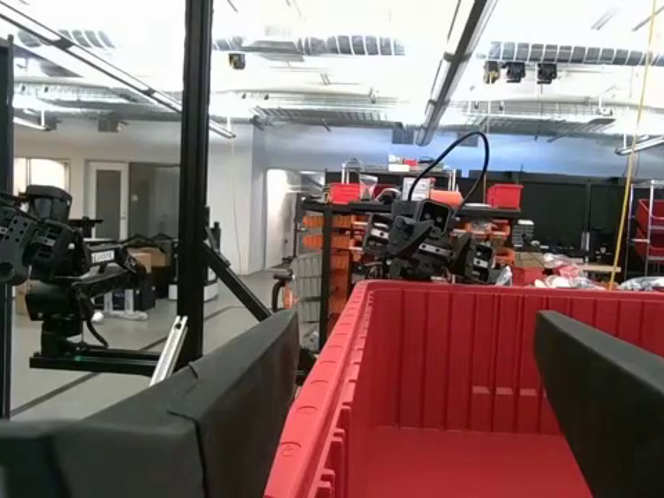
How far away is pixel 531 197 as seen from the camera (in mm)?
4543

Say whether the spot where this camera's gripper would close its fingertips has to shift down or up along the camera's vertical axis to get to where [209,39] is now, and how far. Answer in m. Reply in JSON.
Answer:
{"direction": "up", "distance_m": 0.372}

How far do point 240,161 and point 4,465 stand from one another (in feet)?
18.949

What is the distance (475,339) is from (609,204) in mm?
4685

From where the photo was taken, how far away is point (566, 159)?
4907 millimetres

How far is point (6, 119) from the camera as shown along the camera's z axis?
1.822 meters

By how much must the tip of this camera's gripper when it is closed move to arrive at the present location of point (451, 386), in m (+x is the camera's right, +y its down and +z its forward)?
(0.143, 0.168, 0.486)

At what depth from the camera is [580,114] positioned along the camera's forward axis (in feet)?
15.129

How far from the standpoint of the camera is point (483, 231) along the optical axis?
85.38 inches

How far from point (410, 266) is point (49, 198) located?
1.778 feet

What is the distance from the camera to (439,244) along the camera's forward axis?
23.88 inches

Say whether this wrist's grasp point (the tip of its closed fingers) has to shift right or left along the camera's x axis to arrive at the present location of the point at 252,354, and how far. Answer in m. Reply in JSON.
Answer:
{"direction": "left", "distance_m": 0.034}

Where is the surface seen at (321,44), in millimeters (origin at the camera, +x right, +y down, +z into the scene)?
(-82, -1795, 3950)

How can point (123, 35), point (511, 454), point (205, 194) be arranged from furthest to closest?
1. point (123, 35)
2. point (205, 194)
3. point (511, 454)

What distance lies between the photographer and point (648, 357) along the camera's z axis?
73mm

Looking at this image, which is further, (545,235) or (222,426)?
(545,235)

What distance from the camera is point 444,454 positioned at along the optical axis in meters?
0.532

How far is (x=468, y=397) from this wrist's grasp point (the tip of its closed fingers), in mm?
543

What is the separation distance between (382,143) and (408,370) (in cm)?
506.9

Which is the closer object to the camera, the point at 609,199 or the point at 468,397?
the point at 468,397

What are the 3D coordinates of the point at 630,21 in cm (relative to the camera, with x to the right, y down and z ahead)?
(249.5, -190.9, 351.2)

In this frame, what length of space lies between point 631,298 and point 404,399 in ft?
1.095

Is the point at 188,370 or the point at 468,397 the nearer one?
the point at 188,370

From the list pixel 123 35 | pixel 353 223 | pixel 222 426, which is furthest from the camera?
pixel 123 35

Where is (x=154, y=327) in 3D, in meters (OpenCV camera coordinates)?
(-1.671, 0.741, 4.383)

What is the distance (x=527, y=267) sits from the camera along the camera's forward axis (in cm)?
258.0
